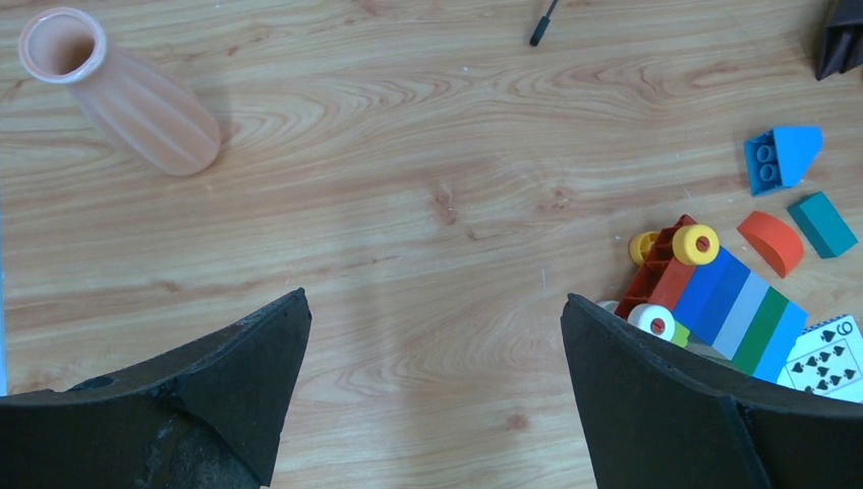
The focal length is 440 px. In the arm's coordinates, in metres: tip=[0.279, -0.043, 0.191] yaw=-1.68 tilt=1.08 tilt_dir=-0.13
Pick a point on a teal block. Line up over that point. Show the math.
Teal block: at (816, 216)
Where the gripper would land: (424, 318)
Error right in the image ≈ 0.314 m
Error up in the image ≈ 0.084 m
Image right, in the arm's axes = (cos(yaw), sin(yaw)) = (cos(-1.68), sin(-1.68)) = (-0.109, -0.994)
Image up, in the arm's axes = (-sin(yaw), cos(yaw)) = (0.994, -0.109)
Move = error right × image right + error up × image up = 0.314 × (-0.109, -0.994) + 0.084 × (0.994, -0.109) = (0.049, -0.321) m
New position = tip + move = (0.279, -0.043) + (0.049, -0.321) = (0.328, -0.364) m
Length of the move = √(0.049² + (-0.321)²) = 0.325 m
Lined up to begin with (within 0.02 m)? 0.325 ≥ 0.02, so no
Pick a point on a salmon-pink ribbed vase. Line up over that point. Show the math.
Salmon-pink ribbed vase: at (145, 111)
Where the gripper would land: (424, 318)
Error right in the image ≈ -0.163 m
Error up in the image ≈ 0.111 m
Image right, in the arm's axes = (cos(yaw), sin(yaw)) = (cos(-1.68), sin(-1.68)) = (-0.109, -0.994)
Image up, in the arm's axes = (-sin(yaw), cos(yaw)) = (0.994, -0.109)
Move = error right × image right + error up × image up = -0.163 × (-0.109, -0.994) + 0.111 × (0.994, -0.109) = (0.128, 0.150) m
New position = tip + move = (0.279, -0.043) + (0.128, 0.150) = (0.407, 0.107) m
Length of the move = √(0.128² + 0.150²) = 0.197 m
Lined up to begin with (within 0.02 m)? 0.197 ≥ 0.02, so no
